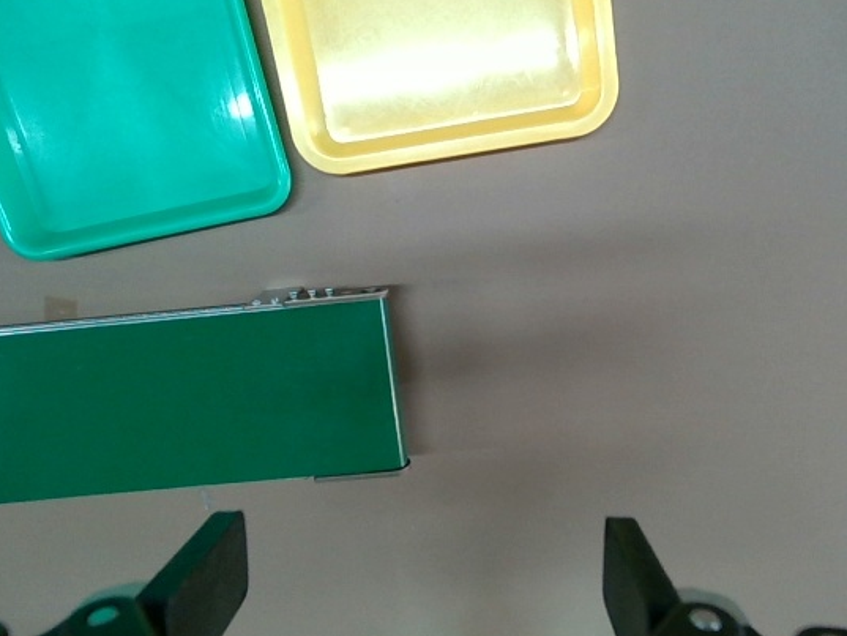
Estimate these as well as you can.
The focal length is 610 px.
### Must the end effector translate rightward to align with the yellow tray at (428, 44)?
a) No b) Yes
a)

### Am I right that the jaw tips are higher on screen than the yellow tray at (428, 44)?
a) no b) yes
a)

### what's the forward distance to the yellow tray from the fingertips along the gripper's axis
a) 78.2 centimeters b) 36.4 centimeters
b)

